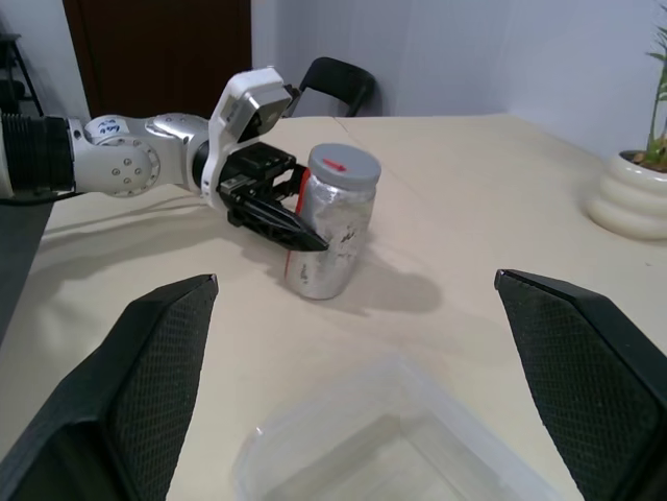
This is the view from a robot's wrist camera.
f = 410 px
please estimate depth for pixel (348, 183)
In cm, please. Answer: 27.9 cm or so.
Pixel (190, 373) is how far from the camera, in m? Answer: Around 0.083 m.
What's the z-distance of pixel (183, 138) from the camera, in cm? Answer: Depth: 34.0 cm.
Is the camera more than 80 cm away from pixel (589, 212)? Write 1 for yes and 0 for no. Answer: 0
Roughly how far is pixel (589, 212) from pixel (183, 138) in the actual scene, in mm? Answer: It comes to 473 mm.
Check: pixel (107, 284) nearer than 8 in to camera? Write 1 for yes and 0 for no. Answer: 0
